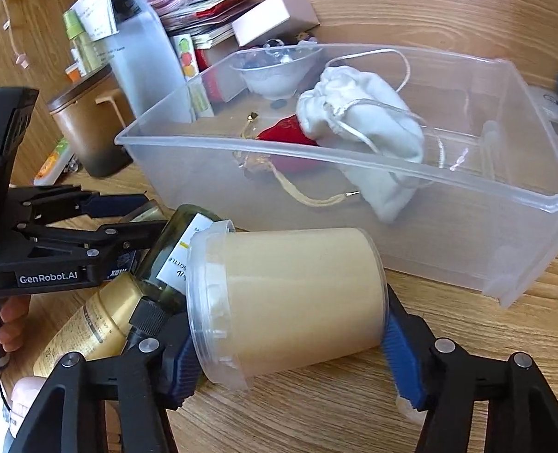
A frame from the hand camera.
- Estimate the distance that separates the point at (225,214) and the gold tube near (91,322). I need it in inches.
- about 4.3 inches
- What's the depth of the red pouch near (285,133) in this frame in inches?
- about 8.0 inches
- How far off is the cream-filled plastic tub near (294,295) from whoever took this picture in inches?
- about 3.4 inches
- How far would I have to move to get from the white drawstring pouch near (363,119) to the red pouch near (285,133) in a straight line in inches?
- about 3.1 inches
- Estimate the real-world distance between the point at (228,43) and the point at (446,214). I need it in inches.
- about 12.0 inches
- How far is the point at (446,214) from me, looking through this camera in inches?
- about 3.7 inches
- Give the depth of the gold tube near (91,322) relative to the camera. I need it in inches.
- about 5.2 inches
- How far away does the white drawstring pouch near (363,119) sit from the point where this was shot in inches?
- about 5.4 inches
